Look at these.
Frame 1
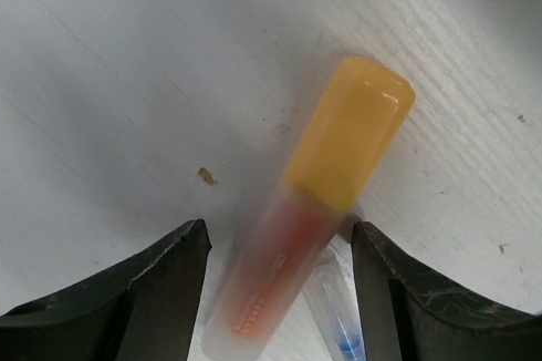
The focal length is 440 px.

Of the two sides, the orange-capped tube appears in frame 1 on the right.
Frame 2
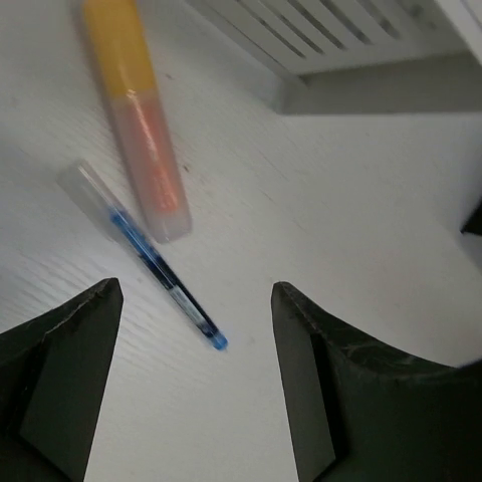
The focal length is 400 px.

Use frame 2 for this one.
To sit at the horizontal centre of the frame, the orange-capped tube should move right.
